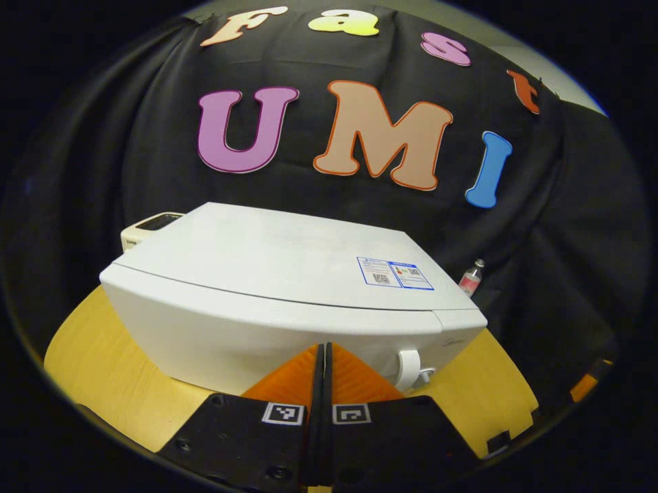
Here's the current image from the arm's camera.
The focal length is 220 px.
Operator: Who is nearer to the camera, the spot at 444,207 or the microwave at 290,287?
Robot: It's the microwave at 290,287.
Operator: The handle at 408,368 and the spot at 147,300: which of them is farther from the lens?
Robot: The handle at 408,368 is further.
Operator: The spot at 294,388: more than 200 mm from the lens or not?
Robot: No.
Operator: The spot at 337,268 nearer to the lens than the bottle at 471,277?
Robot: Yes.
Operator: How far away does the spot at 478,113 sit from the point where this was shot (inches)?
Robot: Maybe 16.9 in.
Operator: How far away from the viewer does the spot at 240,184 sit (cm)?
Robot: Looks like 55.9 cm.
